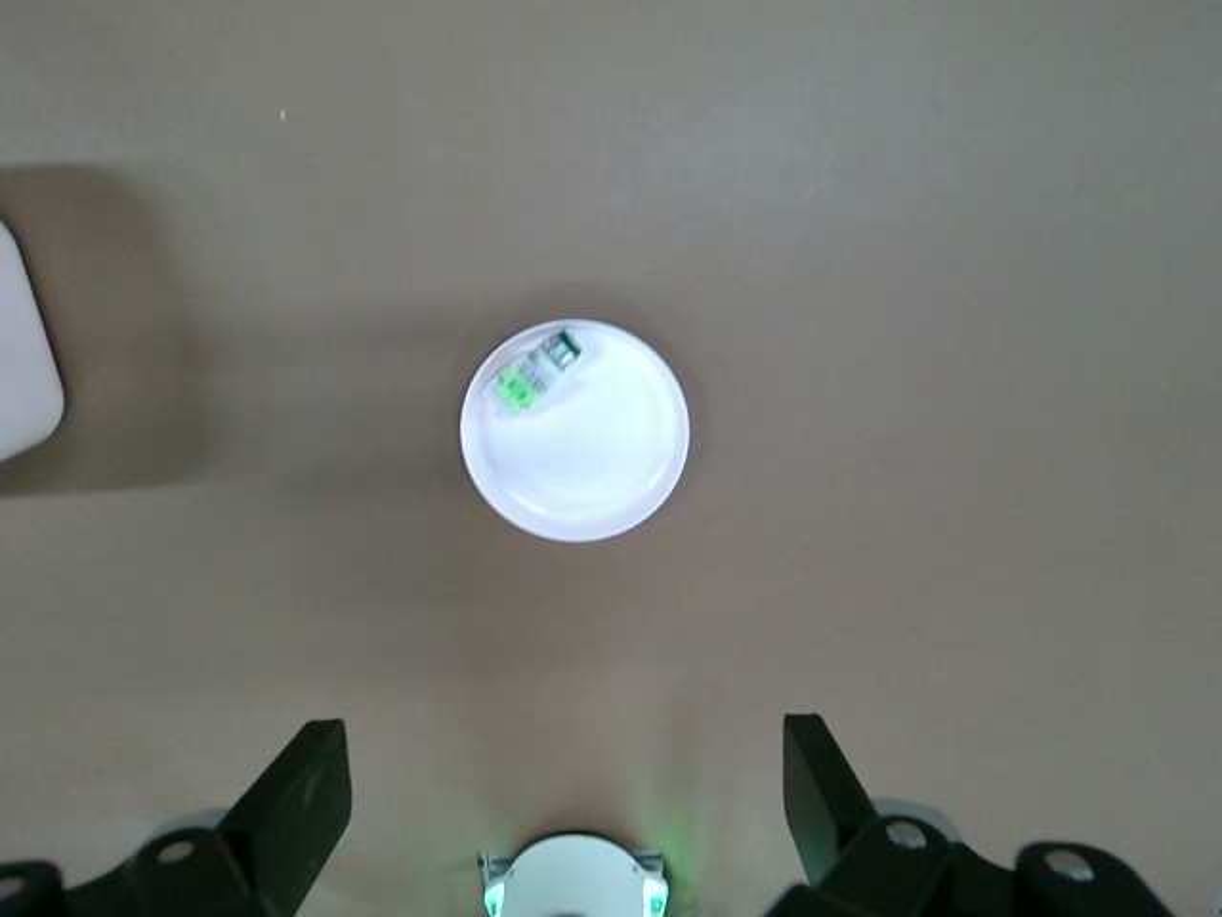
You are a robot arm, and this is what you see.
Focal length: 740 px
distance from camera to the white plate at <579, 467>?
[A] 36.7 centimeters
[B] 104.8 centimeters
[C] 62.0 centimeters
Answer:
C
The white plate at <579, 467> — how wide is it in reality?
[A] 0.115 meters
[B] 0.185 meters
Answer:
B
